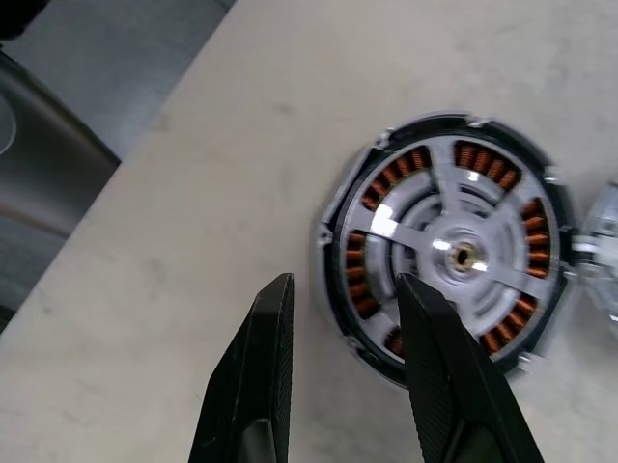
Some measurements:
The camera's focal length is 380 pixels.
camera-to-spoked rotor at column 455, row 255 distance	11.6cm
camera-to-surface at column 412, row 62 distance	13.6cm
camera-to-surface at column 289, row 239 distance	12.4cm
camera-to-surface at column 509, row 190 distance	12.0cm
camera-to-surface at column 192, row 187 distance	12.1cm
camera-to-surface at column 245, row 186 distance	12.3cm
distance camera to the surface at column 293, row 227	12.4cm
